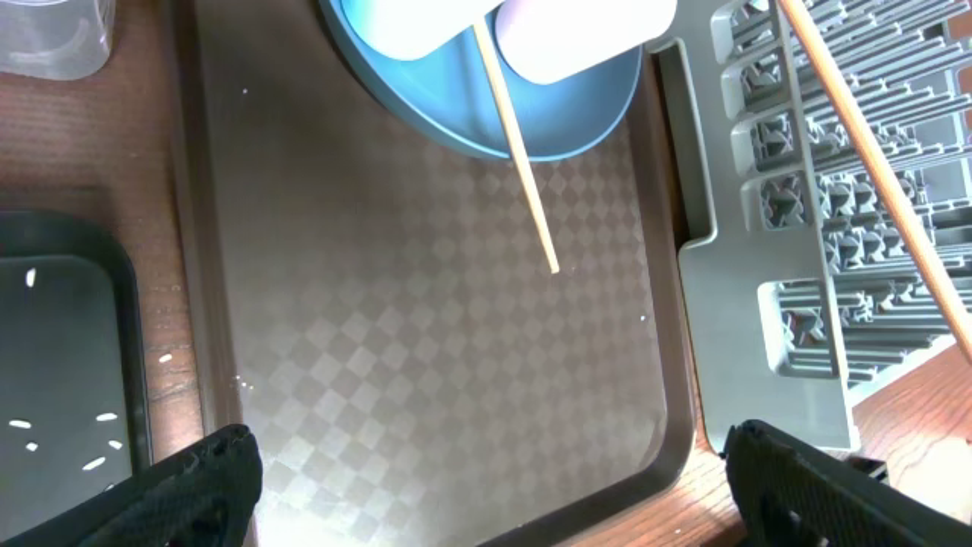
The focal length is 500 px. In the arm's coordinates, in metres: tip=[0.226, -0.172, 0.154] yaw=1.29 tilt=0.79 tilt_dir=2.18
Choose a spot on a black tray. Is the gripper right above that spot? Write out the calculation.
Black tray: at (72, 366)
Going straight down, the gripper lands at: (301, 383)
Error right in the image ≈ -0.084 m
Error up in the image ≈ 0.009 m
Image right, in the arm's axes = (cos(yaw), sin(yaw)) = (cos(1.29), sin(1.29)) = (0.277, 0.961)
Image up, in the arm's axes = (-sin(yaw), cos(yaw)) = (-0.961, 0.277)
Move = error right · image right + error up · image up = -0.084 · (0.277, 0.961) + 0.009 · (-0.961, 0.277) = (-0.032, -0.078) m
Goal = tip + move = (0.226, -0.172) + (-0.032, -0.078) = (0.194, -0.250) m
Length of the move = √((-0.032)² + (-0.078)²) = 0.084 m
Lined up (within 0.02 m)? 0.084 ≥ 0.02, so no
